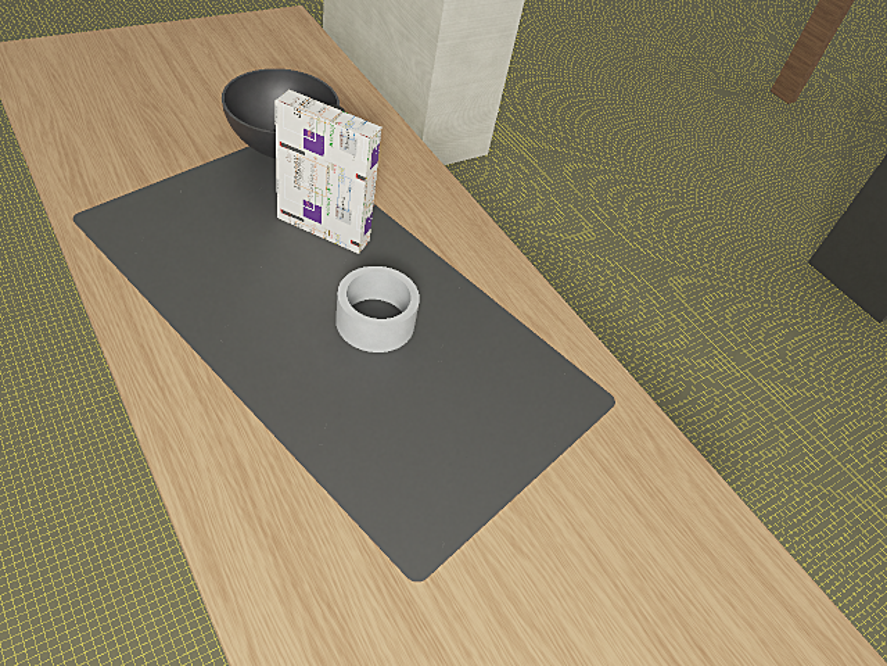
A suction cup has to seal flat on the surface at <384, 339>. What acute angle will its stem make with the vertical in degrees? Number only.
90
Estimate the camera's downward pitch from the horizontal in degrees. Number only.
48
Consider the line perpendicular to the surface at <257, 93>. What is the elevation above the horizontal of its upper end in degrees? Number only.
25
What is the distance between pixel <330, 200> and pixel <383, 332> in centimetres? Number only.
20.2
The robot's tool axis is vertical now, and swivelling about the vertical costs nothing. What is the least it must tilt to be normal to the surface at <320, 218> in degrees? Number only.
90
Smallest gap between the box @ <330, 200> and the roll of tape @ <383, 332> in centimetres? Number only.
7.2
